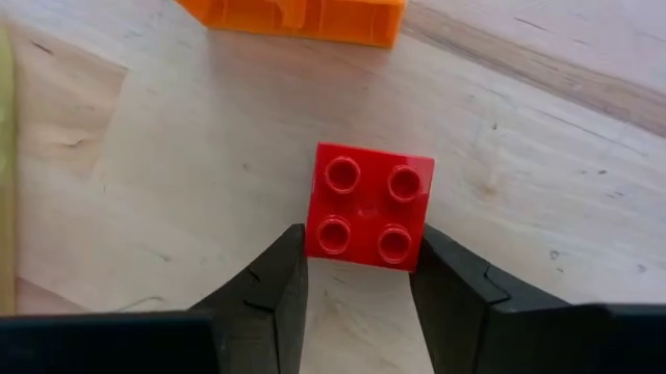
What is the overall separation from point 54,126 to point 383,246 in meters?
0.105

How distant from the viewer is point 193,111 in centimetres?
10.0

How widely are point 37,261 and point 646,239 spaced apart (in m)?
0.182

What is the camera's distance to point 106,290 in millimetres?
106

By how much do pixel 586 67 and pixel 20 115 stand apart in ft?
0.545

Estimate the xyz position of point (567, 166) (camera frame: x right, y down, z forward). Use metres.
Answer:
(0.065, -0.005, 0.094)

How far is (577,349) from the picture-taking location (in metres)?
0.041

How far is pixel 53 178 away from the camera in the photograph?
0.105 metres

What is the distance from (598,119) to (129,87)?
134 mm

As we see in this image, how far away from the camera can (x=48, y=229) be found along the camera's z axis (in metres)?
0.106

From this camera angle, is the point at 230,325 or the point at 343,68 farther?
the point at 343,68

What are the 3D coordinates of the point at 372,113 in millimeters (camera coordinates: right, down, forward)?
(11, -20, 96)

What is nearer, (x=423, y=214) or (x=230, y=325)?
(x=230, y=325)

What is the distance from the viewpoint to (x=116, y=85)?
10.1cm

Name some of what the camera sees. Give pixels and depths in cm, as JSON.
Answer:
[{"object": "small red brick", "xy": [369, 206], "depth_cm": 8.8}]

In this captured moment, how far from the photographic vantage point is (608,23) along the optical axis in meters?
0.090

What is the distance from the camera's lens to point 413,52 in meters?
0.094

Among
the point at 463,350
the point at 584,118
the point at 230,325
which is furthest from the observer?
the point at 584,118
